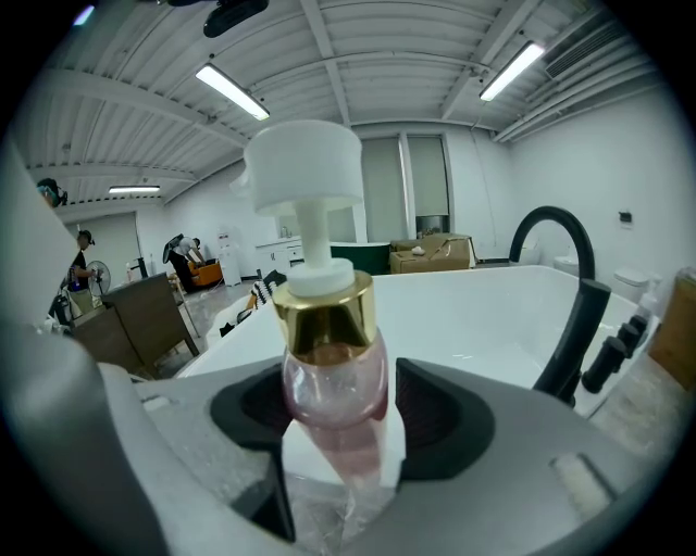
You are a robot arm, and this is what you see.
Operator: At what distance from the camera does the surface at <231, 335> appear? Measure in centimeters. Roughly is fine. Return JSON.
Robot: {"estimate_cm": 39}
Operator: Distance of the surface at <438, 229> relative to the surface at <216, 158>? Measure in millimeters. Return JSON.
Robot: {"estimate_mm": 4902}
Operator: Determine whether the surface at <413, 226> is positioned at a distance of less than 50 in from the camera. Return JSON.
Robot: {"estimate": false}
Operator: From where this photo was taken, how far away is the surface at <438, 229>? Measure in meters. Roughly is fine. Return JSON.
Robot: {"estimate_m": 2.95}
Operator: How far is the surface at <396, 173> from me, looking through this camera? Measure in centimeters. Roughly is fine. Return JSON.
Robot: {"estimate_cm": 271}
